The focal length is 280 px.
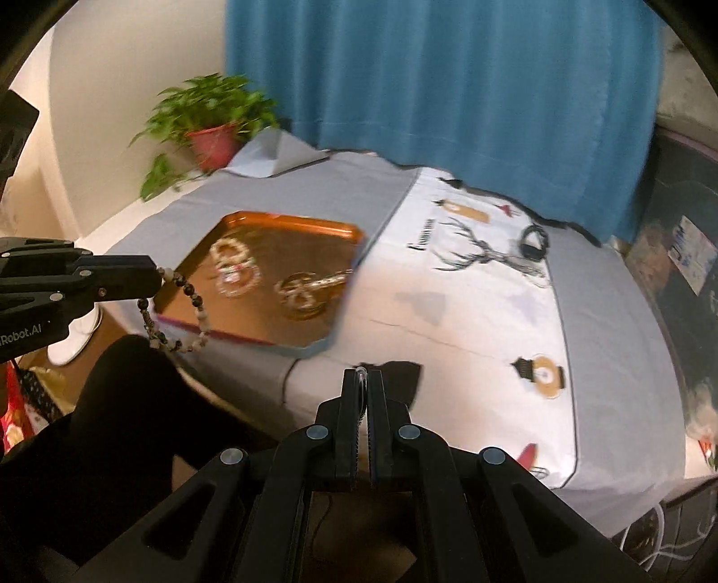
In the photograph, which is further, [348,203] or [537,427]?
[348,203]

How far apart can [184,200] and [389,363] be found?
605 millimetres

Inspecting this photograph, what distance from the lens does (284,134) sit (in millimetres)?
588

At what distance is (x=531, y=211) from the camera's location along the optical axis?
62.3 centimetres

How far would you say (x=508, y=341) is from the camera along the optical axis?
305 millimetres

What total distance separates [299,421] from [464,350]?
0.195 m

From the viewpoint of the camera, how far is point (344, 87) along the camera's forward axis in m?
0.575

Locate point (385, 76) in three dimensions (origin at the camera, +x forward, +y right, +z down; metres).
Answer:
(0.551, 0.067, -0.605)

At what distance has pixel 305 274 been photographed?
0.360 metres

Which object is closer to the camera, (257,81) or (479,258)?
(479,258)

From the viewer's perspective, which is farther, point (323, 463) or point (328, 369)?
point (328, 369)

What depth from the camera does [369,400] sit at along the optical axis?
9.9 centimetres

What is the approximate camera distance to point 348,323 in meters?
0.310

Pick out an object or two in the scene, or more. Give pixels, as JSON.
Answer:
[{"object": "dark-and-grey bead bracelet", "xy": [180, 314]}]

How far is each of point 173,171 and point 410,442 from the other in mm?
894

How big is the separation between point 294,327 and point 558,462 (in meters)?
0.326

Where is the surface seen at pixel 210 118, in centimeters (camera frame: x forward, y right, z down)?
(53.8, -40.1, -49.8)

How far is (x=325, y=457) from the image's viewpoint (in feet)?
0.236
